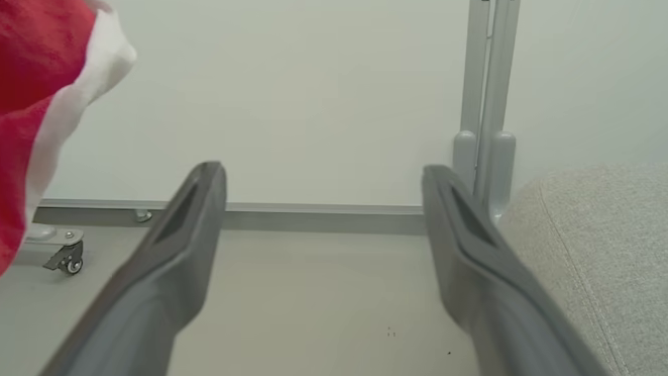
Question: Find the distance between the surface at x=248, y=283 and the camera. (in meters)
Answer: 0.91 m

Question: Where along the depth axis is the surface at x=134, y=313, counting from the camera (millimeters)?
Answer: 75 mm

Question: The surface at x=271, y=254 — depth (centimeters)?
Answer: 98 cm

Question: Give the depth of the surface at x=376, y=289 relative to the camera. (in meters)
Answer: 0.89 m

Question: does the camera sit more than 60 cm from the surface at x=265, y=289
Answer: yep

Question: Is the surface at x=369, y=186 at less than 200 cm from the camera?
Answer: yep

